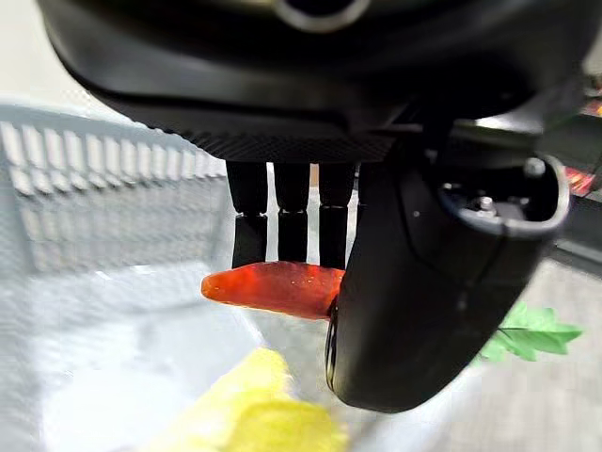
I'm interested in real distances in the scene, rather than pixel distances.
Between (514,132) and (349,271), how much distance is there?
4.7cm

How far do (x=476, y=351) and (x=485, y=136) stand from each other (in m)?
0.050

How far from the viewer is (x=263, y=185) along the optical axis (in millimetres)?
143

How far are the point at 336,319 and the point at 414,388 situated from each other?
0.112 ft

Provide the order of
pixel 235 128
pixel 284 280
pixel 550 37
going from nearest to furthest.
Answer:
pixel 550 37 → pixel 235 128 → pixel 284 280

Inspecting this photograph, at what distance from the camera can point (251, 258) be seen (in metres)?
0.147

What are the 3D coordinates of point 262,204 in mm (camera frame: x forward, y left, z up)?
(148, 28, 18)

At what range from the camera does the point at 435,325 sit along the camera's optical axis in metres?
0.065

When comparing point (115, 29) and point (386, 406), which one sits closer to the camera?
point (115, 29)

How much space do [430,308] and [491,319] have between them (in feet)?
0.043

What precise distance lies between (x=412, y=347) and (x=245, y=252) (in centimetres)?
9.8

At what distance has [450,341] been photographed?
67 millimetres

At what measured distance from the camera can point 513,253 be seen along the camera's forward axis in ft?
0.170

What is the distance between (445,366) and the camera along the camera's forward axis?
7.3 centimetres

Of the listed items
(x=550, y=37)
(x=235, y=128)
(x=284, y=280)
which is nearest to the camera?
(x=550, y=37)

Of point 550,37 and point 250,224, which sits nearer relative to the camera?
point 550,37

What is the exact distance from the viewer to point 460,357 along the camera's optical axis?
7.0 centimetres

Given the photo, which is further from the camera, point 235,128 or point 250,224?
point 250,224

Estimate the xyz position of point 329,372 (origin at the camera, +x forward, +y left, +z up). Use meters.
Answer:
(0.104, -0.005, -0.048)

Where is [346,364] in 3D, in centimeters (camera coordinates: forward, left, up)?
(8.8, -0.9, -3.9)

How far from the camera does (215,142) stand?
7.5 cm

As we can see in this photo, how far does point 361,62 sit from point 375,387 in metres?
0.083

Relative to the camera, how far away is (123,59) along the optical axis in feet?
0.156
